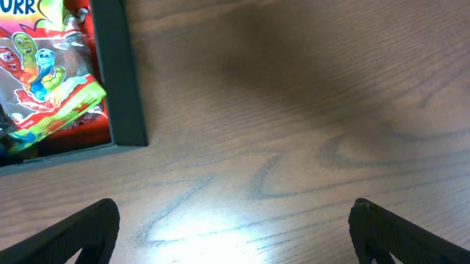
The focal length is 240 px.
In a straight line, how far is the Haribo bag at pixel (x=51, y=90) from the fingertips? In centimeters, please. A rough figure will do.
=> roughly 19 cm
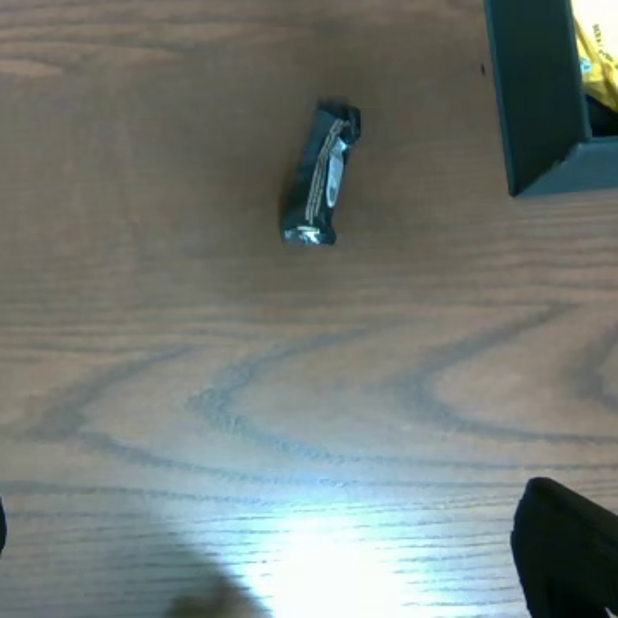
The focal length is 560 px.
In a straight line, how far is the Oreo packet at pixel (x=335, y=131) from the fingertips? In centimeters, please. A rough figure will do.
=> roughly 25 cm
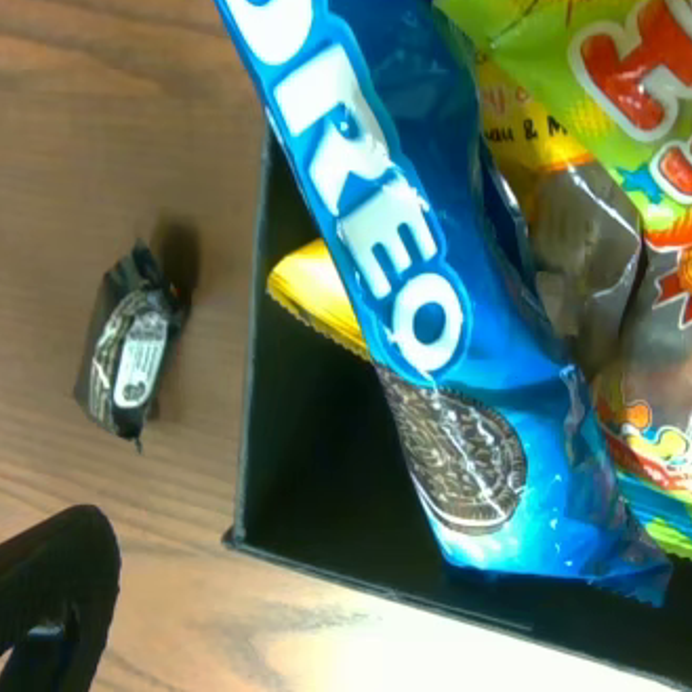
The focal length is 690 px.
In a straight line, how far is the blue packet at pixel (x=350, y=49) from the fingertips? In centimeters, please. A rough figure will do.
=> roughly 8 cm
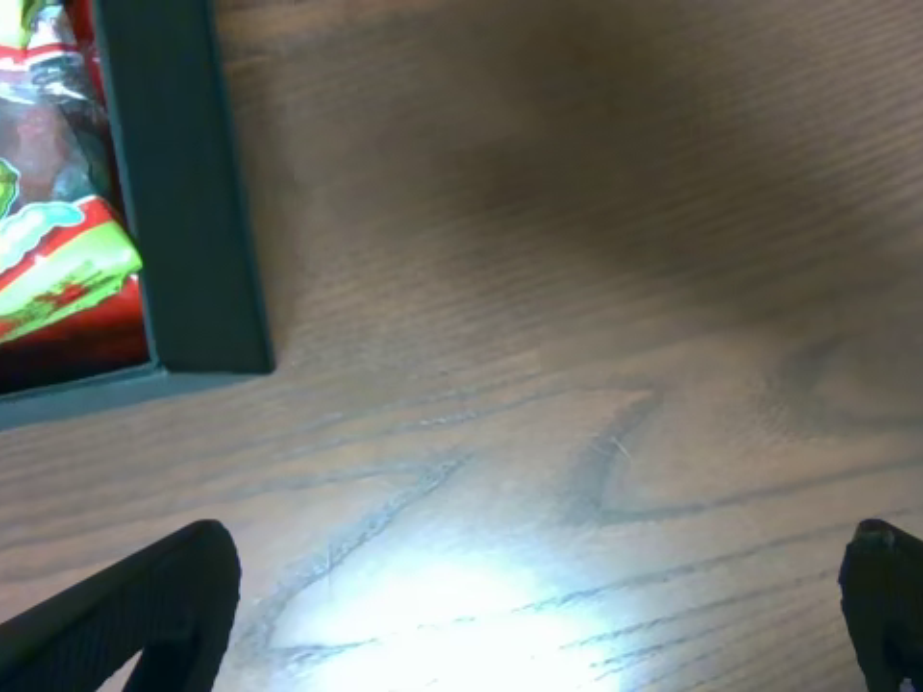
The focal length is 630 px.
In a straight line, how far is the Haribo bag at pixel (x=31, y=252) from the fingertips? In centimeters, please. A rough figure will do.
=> roughly 16 cm
